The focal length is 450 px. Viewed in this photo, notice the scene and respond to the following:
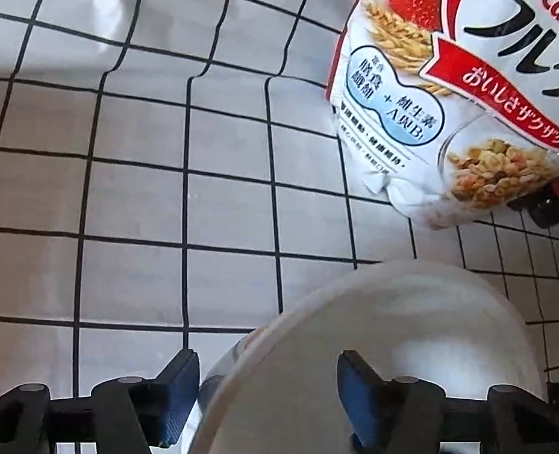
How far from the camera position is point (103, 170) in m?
0.198

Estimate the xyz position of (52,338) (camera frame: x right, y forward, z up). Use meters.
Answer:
(-0.092, 0.164, -0.044)

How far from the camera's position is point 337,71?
242 mm

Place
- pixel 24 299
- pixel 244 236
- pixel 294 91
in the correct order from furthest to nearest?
pixel 294 91 → pixel 244 236 → pixel 24 299

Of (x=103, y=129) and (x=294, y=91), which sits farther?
(x=294, y=91)

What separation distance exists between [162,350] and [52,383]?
5.0 cm

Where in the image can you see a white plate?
[416,324]

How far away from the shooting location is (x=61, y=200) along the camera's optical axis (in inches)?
7.26

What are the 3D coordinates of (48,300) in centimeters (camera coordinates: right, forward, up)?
(-9.5, 16.8, -2.9)

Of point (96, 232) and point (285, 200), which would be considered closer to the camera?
point (96, 232)

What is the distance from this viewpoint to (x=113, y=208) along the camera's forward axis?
0.640 feet

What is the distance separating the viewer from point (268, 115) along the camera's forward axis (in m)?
0.256

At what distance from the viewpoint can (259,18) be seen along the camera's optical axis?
230 mm

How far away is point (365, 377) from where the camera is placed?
11.1 cm

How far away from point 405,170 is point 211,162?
0.339 feet

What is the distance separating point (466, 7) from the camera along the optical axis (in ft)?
0.568

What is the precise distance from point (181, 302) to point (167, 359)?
0.085ft

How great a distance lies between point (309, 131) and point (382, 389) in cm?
18.8

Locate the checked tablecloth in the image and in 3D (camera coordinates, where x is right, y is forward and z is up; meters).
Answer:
[122,192], at (-0.071, 0.199, 0.016)
